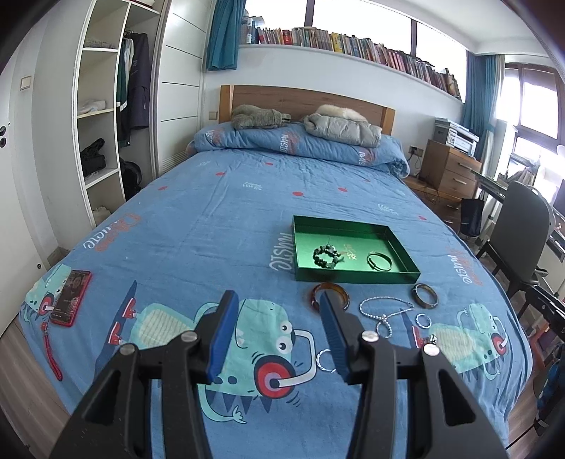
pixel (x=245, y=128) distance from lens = 1333 millimeters.
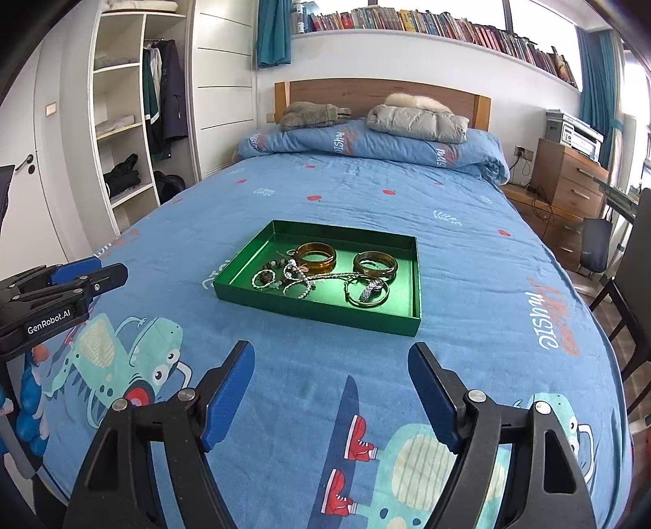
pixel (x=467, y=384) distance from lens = 249 millimeters.
